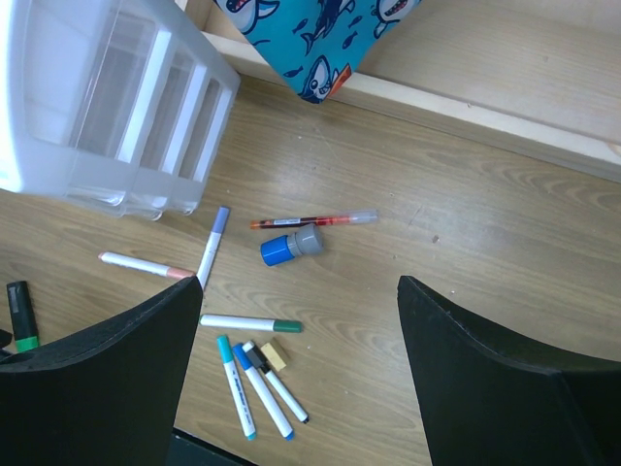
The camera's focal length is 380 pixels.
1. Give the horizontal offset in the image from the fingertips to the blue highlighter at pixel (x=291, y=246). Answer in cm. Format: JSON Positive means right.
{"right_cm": -1.5}
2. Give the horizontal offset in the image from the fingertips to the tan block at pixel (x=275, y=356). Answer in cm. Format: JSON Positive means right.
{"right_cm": -3.5}
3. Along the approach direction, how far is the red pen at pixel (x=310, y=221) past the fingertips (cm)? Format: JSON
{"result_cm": 20.1}
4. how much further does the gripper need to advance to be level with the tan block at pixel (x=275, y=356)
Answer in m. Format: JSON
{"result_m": 0.086}
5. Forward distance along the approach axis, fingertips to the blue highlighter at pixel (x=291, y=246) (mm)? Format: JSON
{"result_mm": 171}
